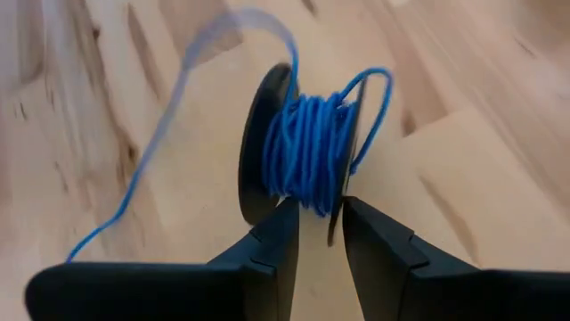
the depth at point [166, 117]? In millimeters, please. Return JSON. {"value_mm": 178}
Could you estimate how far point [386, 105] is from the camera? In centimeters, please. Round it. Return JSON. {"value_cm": 15}
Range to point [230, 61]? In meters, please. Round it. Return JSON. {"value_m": 0.18}
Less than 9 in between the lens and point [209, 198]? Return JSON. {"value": true}
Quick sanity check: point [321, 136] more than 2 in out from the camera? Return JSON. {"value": true}
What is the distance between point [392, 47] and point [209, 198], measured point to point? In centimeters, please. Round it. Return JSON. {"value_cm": 14}
